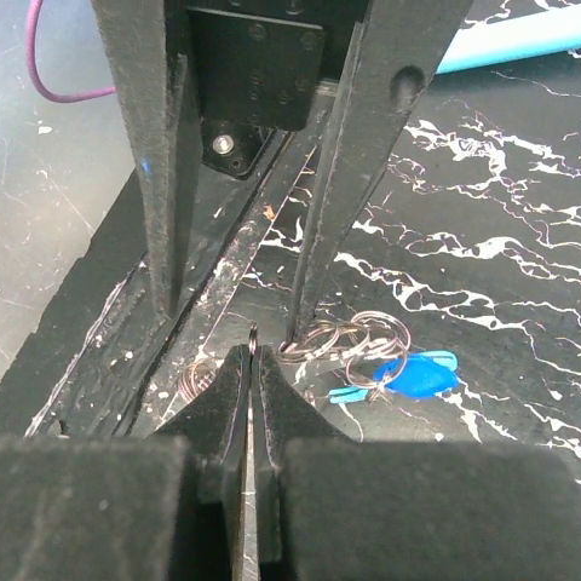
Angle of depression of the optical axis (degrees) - 72 degrees
